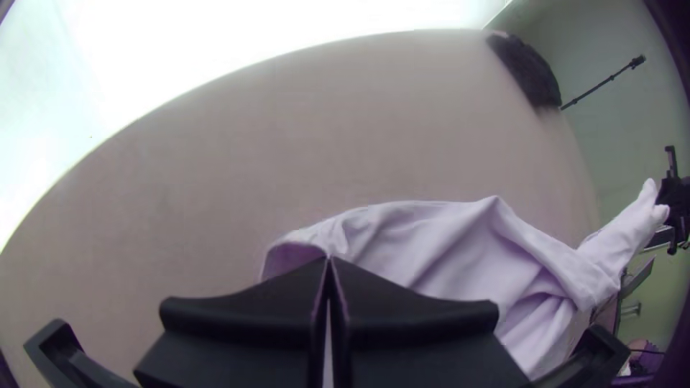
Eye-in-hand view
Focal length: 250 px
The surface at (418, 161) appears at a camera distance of 19.7 centimetres.
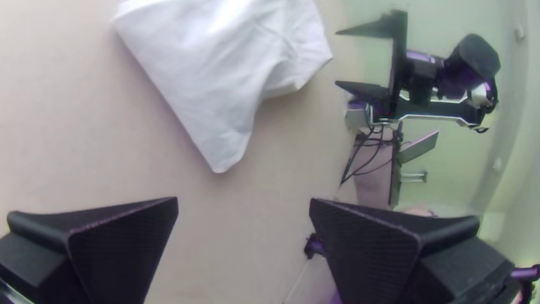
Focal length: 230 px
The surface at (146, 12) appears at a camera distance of 12.6 centimetres.
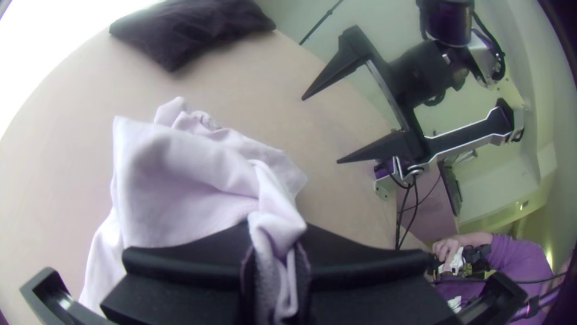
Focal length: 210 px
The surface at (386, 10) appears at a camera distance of 104.5 centimetres.
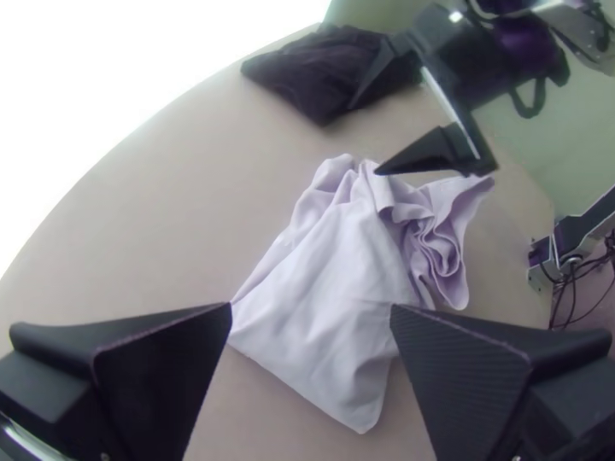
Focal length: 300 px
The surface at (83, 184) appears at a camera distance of 28.5 centimetres.
